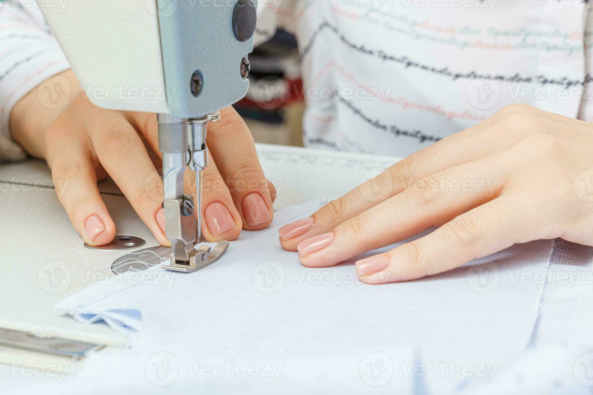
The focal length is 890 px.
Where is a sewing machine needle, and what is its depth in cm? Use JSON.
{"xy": [199, 205], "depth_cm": 36.9}
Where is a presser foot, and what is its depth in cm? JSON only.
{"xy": [199, 258], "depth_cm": 36.2}
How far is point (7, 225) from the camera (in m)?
0.407
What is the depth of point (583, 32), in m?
0.523
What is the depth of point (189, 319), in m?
0.322
